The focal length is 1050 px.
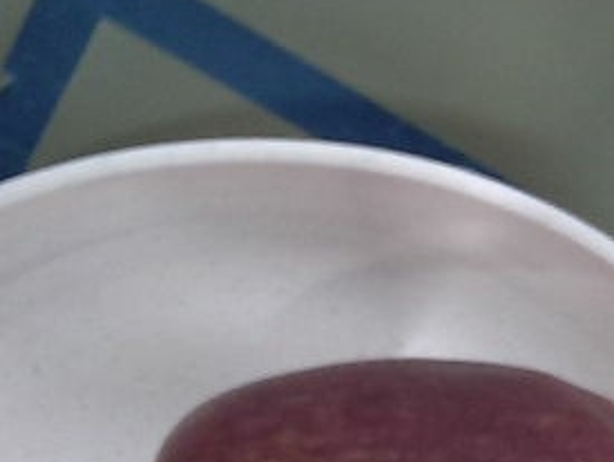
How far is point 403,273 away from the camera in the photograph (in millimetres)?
174

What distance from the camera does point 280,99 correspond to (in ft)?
0.566

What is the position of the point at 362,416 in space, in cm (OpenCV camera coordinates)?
(0.7, 2.2, 12.1)

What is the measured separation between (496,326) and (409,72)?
4.6 centimetres

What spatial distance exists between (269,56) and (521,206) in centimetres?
4.8

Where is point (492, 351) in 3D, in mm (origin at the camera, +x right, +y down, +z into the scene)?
(33, 21, 182)

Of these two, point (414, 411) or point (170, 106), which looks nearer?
point (414, 411)

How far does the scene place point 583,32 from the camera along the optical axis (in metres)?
0.170

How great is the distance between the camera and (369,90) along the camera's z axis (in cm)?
17.2

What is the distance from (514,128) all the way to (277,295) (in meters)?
0.049

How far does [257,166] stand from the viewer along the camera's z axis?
0.489 feet

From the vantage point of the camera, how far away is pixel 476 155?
0.177 m

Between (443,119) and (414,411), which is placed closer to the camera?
(414,411)

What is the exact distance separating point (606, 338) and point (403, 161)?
50 mm

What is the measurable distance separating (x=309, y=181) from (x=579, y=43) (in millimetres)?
52

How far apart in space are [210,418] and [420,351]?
2.53 inches

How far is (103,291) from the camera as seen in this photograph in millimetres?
173

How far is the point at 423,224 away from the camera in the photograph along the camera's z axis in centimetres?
16.3

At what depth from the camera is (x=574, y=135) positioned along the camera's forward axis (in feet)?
0.577

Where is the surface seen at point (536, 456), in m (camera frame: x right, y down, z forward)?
(0.026, 0.026, 0.116)
